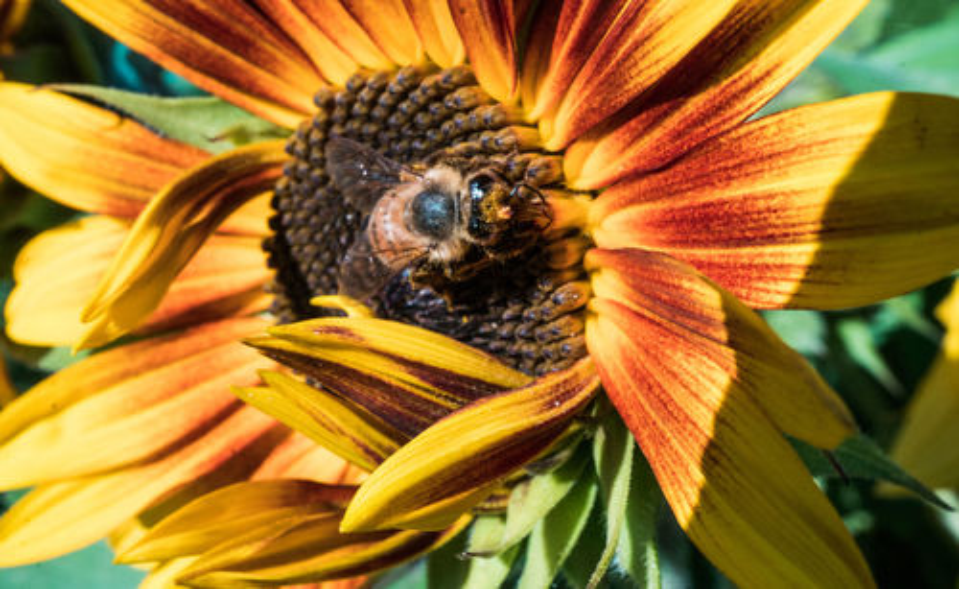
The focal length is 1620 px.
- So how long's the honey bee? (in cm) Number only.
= 1.5
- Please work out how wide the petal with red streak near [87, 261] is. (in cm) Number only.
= 0.9
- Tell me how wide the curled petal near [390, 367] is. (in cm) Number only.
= 0.6
